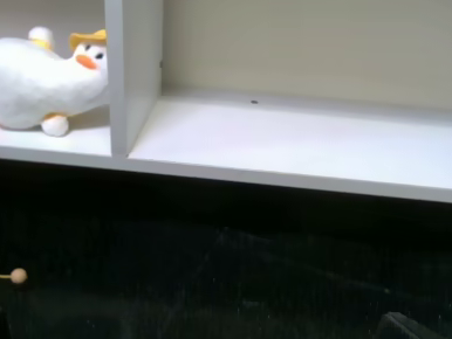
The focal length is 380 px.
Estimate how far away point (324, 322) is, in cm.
29.6
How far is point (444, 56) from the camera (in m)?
0.424
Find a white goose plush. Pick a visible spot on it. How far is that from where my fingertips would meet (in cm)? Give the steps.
Where the fingertips would meet: pixel (193, 315), depth ≈ 9.9 cm
White goose plush: pixel (39, 88), depth ≈ 32.1 cm
Forward = object depth - fingertip depth = 32.1 - 9.9 = 22.2 cm
Right of the fingertips ≈ -12.9 cm
Down from the fingertips ≈ -12.3 cm
Total distance = √(forward² + right² + down²) = √(22.2² + (-12.9)² + (-12.3)²) = 28.5 cm
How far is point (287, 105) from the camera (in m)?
0.439
